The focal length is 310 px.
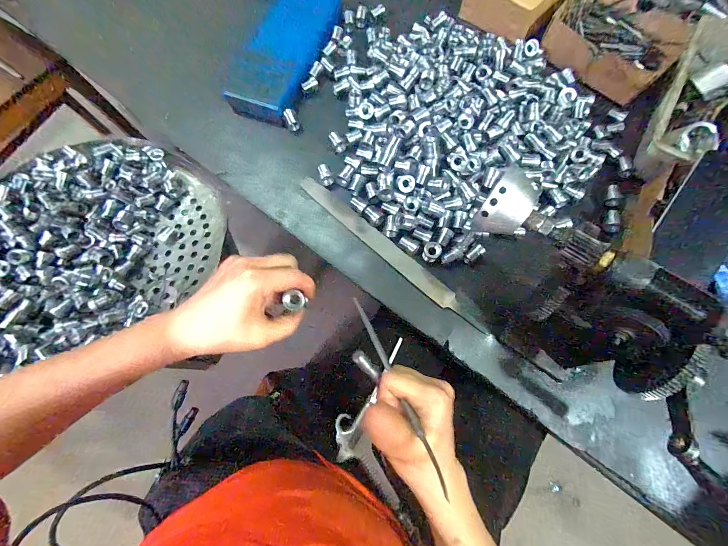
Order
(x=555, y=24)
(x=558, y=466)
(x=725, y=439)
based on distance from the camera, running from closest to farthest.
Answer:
(x=725, y=439)
(x=555, y=24)
(x=558, y=466)

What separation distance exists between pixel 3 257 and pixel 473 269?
61.4 centimetres

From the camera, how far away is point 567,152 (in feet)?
1.35

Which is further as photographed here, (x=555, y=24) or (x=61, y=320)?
(x=555, y=24)

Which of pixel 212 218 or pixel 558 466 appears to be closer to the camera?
pixel 212 218

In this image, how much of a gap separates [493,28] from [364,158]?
331mm

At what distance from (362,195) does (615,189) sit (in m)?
0.33

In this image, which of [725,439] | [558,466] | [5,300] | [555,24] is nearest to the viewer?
[725,439]

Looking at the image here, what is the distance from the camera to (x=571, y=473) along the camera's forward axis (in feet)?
2.85

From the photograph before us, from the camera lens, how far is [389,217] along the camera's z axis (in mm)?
394

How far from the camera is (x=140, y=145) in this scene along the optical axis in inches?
19.40

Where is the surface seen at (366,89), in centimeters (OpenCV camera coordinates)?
(0.4, -26.5, 45.3)

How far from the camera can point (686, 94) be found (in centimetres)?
41.9

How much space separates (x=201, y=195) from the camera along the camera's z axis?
48.7cm

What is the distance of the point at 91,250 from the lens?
44.1cm

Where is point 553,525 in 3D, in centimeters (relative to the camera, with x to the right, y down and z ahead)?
(53.3, 70.9, 88.0)

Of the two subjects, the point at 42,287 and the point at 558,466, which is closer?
the point at 42,287

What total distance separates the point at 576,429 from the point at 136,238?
61.6 centimetres

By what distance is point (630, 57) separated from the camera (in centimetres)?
45.4

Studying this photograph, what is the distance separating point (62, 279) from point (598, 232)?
0.71 metres

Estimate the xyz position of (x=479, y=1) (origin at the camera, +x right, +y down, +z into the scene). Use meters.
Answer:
(0.184, -0.432, 0.498)

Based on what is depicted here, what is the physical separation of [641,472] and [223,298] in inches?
17.87

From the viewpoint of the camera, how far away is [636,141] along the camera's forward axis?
0.42 m
